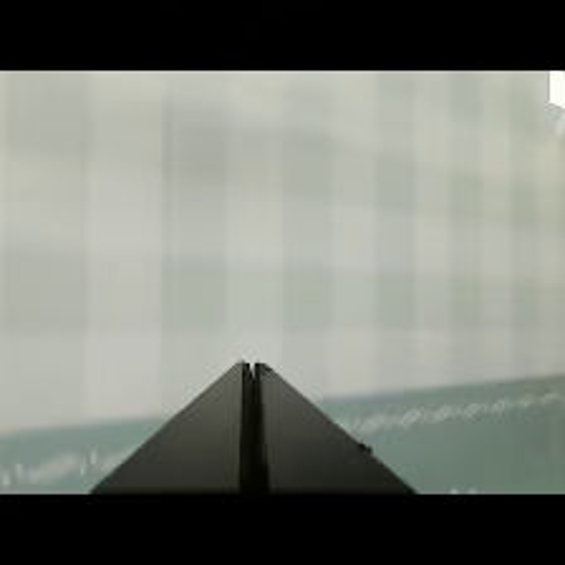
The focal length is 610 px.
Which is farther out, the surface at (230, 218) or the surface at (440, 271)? surface at (440, 271)
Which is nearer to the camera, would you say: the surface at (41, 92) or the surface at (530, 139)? surface at (41, 92)
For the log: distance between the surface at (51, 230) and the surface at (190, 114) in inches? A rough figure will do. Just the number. 4
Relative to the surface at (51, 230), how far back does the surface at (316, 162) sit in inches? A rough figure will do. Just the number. 4
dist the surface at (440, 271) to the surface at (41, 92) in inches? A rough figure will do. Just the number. 11
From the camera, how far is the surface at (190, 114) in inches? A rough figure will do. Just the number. 13
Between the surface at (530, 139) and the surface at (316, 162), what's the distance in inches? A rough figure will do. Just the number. 10
